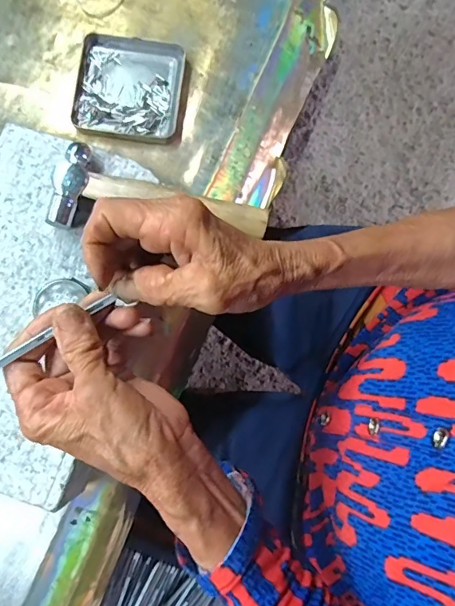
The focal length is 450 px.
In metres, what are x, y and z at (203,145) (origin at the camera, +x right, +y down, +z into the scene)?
(-0.022, -0.148, 0.421)

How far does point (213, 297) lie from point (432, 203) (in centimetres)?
92.2

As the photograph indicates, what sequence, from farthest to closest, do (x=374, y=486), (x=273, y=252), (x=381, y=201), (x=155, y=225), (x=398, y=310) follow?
(x=381, y=201)
(x=398, y=310)
(x=374, y=486)
(x=273, y=252)
(x=155, y=225)

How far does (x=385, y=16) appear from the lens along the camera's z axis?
42.98 inches

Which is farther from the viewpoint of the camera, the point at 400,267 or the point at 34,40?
the point at 34,40

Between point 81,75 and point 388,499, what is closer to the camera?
point 388,499

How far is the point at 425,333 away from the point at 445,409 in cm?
5.7

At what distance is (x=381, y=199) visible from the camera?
3.250 feet

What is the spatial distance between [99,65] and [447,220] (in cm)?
34.6

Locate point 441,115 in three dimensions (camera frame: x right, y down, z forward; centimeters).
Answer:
(49.3, -43.2, 103.0)

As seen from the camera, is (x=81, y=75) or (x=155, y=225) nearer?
(x=155, y=225)

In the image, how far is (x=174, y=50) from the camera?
0.435 m

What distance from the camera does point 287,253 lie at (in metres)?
0.258

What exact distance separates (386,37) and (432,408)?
3.644 feet

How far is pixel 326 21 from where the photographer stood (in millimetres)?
457

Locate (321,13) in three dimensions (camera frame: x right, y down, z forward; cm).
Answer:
(9.5, -29.5, 45.6)

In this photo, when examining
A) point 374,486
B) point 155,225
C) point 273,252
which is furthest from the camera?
point 374,486

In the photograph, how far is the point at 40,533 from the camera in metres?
0.361

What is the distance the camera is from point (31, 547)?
14.14 inches

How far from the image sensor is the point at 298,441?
1.321ft

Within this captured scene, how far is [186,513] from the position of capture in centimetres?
22.9

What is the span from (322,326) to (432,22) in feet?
3.407

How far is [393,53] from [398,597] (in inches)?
45.84
